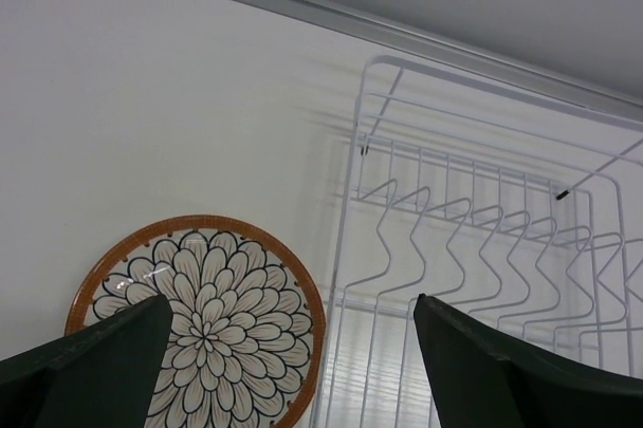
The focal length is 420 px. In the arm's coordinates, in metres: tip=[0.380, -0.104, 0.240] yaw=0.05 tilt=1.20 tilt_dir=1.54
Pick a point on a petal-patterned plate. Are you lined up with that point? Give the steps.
Petal-patterned plate: pixel (237, 377)
Where the gripper would land, going straight down: (247, 355)
Error right in the picture ~ -0.008 m
Error up in the picture ~ -0.019 m
Picture right, in the arm's axes = (cos(yaw), sin(yaw)) = (cos(0.05), sin(0.05)) = (0.999, 0.050)
Picture up, in the arm's axes = (-sin(yaw), cos(yaw)) = (-0.050, 0.999)
Move = error right * picture right + error up * picture up = -0.008 * (0.999, 0.050) + (-0.019) * (-0.050, 0.999) = (-0.007, -0.019) m
Goal = tip + move = (0.380, -0.104) + (-0.007, -0.019) = (0.373, -0.123) m
Length of the move = sqrt((-0.007)**2 + (-0.019)**2) = 0.02025 m
Lined up (within 0.02 m)? 0.02025 >= 0.02, so no
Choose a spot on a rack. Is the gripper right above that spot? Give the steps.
Rack: pixel (481, 210)
Where the gripper would land, going straight down: (247, 355)
Error right in the picture ~ 0.247 m
Error up in the picture ~ 0.154 m
Picture right, in the arm's axes = (cos(yaw), sin(yaw)) = (cos(0.05), sin(0.05)) = (0.999, 0.050)
Picture up, in the arm's axes = (-sin(yaw), cos(yaw)) = (-0.050, 0.999)
Move = error right * picture right + error up * picture up = 0.247 * (0.999, 0.050) + 0.154 * (-0.050, 0.999) = (0.239, 0.166) m
Goal = tip + move = (0.380, -0.104) + (0.239, 0.166) = (0.619, 0.062) m
Length of the move = sqrt(0.239**2 + 0.166**2) = 0.291 m
Lined up (within 0.02 m)? 0.291 >= 0.02, so no
